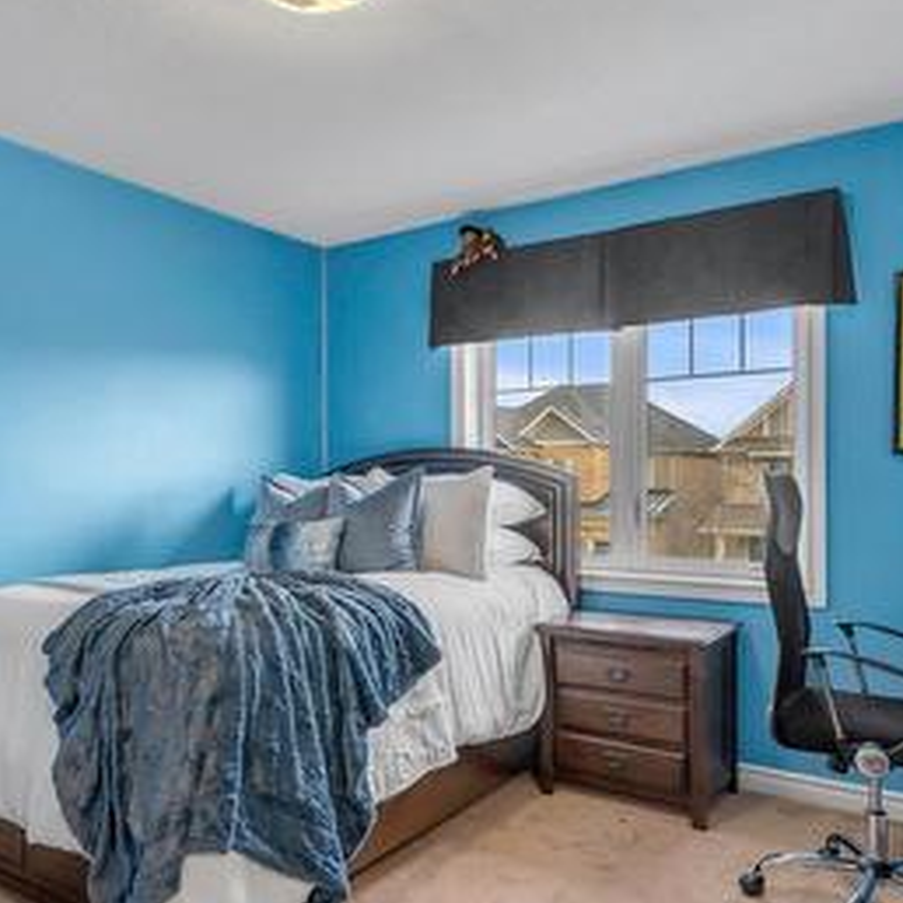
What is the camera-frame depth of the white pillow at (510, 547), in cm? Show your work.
Opposite edges: (487, 548), (540, 548)
Real size across the line of sight ≈ 22.6 cm
Apparent size = 540 - 487 = 53 px
Focal length ≈ 820 px
Depth = focal length · real size / apparent size = 820 · 22.6 / 53 = 349.7 cm
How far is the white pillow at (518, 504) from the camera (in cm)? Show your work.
Opposite edges: (489, 509), (547, 509)
Real size across the line of sight ≈ 25.1 cm
Apparent size = 547 - 489 = 58 px
Depth = focal length · real size / apparent size = 820 · 25.1 / 58 = 354.9 cm
